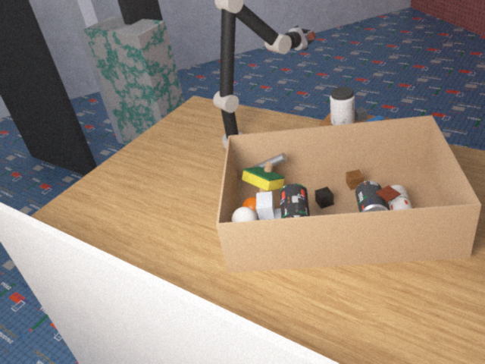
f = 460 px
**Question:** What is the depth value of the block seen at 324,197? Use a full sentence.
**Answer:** The camera is separated from the block seen at 324,197 by 1.32 meters.

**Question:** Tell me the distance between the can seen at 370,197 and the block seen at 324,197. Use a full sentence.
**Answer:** Measured point to point, the can seen at 370,197 and the block seen at 324,197 are 0.13 meters apart.

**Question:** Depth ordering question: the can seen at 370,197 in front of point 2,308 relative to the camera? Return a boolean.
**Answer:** true

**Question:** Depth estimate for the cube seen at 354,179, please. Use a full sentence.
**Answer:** From the viewpoint of this photo, the cube seen at 354,179 is 1.37 meters away.

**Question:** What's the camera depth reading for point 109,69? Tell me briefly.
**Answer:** Point 109,69 sits 2.28 meters from the camera.

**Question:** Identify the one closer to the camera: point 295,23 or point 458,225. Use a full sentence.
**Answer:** For point 295,23 versus point 458,225, closer to the camera is point 458,225.

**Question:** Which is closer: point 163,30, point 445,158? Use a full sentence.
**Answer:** Between point 163,30 and point 445,158, the one more in the foreground is point 445,158.

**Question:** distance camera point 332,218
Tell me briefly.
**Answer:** Along the camera's viewing axis, point 332,218 is 1.07 meters out.

